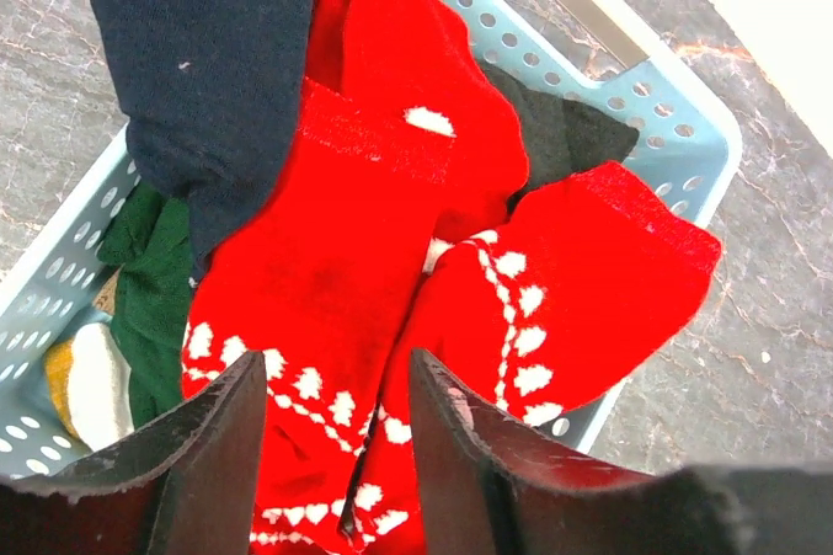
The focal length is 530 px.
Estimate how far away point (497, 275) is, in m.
0.19
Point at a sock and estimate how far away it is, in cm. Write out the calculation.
Position in the image: (554, 300)
Edges: (423, 284), (551, 419)
Size in the image = sqrt((551 - 423)**2 + (419 - 284)**2) = 186 px
Actual size ~ 6.9 cm
Depth = focal length * actual size / size in the image = 530 * 6.9 / 186 = 19.7 cm
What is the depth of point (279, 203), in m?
0.18
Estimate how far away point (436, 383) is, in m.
0.11
